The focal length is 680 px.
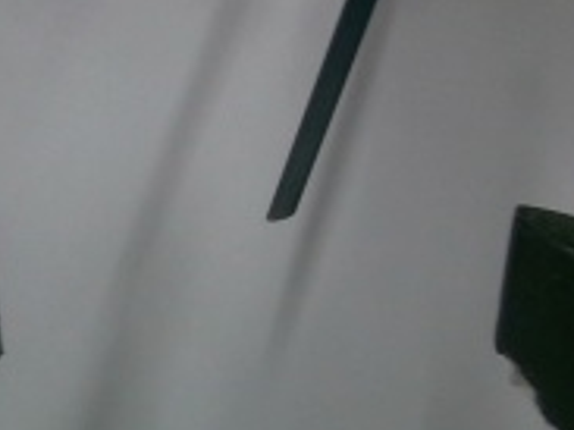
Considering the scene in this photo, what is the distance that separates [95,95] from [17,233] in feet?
0.15

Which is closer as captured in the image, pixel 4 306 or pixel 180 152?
pixel 4 306

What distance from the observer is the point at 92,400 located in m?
0.16

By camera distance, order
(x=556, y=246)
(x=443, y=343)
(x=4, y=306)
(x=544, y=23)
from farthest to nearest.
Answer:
(x=544, y=23), (x=443, y=343), (x=4, y=306), (x=556, y=246)

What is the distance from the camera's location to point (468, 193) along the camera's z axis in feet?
0.67

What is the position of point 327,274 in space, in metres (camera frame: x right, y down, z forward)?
(0.010, 0.016, 0.187)

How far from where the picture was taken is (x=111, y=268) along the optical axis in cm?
17.4

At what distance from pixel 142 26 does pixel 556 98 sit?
12.9cm

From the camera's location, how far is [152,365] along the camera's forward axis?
0.17 m

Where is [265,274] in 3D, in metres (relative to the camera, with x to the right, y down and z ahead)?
(-0.006, 0.016, 0.183)

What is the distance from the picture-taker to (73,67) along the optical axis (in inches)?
7.60

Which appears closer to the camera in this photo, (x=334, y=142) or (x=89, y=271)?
(x=89, y=271)

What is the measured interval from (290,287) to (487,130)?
8.0 cm

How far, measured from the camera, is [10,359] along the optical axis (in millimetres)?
161

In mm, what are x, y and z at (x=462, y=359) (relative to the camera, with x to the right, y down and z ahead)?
(45, 37, 186)

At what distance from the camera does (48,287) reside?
0.17 metres

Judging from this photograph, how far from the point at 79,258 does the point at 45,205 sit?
0.02 metres

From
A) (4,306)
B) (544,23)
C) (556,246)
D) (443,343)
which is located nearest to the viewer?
(556,246)

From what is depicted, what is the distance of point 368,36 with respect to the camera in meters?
0.22

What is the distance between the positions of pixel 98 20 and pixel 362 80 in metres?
0.08

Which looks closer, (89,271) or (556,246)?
(556,246)

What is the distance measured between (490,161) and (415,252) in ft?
0.13

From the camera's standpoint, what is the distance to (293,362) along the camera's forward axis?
0.18 m
